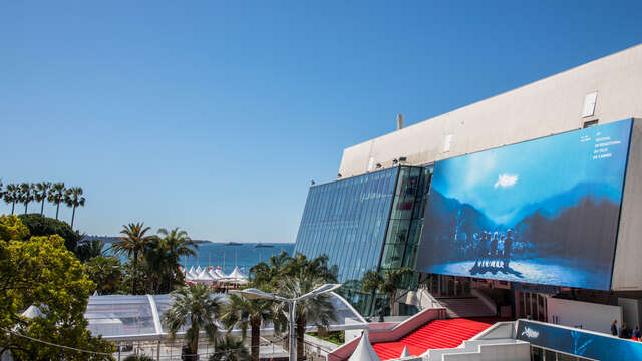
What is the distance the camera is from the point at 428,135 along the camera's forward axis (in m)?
49.6

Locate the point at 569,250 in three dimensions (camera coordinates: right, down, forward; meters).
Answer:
(15.27, 4.29, 29.73)

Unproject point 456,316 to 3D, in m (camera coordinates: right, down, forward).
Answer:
(11.71, 11.71, 41.62)

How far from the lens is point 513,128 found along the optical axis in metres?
39.5

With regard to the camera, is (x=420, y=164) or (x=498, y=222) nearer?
(x=498, y=222)

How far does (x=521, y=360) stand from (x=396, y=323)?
1073cm

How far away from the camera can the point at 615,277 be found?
2711 cm

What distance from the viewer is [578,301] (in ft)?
105

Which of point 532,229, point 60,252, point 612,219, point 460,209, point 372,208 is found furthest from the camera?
point 372,208

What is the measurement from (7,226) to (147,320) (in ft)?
43.7

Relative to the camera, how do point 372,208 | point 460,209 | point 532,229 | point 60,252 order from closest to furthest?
point 60,252 → point 532,229 → point 460,209 → point 372,208

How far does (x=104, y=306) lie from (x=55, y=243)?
11249 millimetres

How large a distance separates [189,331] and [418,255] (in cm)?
2318

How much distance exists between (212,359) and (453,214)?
23071mm

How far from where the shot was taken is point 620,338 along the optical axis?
26000 millimetres

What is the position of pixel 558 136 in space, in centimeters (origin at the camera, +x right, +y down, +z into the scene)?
(1574, -289, 3206)

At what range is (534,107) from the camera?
124 ft

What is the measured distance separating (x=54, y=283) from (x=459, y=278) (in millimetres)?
33862

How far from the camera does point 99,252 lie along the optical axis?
2958 inches

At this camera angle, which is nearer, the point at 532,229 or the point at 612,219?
the point at 612,219

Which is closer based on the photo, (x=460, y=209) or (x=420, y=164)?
(x=460, y=209)

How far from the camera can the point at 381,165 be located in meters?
56.6

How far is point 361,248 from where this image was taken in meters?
48.8
